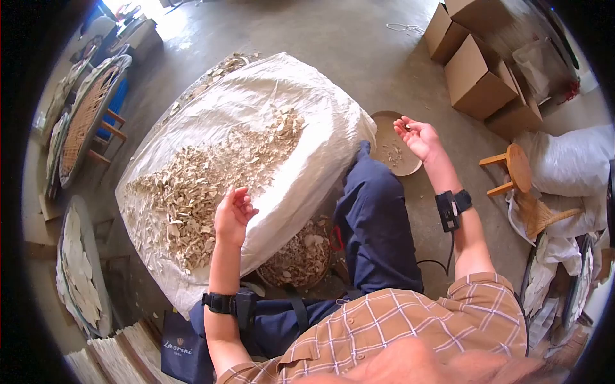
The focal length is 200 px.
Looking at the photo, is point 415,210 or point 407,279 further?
point 415,210

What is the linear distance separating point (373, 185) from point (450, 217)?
0.495ft

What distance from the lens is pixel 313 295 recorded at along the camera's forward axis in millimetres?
718

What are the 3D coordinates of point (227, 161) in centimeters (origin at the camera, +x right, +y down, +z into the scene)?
(-25.0, -11.4, 47.4)

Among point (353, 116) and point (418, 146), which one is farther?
point (353, 116)

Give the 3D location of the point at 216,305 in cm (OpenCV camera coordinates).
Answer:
(-18.4, 17.6, 27.4)

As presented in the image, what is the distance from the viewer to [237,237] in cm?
33.0

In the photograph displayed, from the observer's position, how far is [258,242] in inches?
17.77

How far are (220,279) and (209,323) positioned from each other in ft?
0.300

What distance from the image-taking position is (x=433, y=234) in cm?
78.2

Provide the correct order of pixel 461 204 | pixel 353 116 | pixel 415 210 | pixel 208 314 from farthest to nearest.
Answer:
pixel 415 210 → pixel 353 116 → pixel 461 204 → pixel 208 314

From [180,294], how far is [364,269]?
535 mm

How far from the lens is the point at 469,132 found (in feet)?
2.709

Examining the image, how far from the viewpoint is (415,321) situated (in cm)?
20.4

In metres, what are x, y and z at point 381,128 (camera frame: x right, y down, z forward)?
(0.257, -0.329, 0.784)

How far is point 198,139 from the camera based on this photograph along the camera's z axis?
484 mm

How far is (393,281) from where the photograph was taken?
384 mm

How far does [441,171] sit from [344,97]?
326 millimetres

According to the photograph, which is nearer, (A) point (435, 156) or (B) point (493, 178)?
(A) point (435, 156)

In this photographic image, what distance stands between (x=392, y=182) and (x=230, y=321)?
0.381 metres

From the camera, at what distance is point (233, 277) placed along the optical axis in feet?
1.013

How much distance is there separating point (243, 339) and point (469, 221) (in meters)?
0.470

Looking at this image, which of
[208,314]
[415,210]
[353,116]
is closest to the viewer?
[208,314]
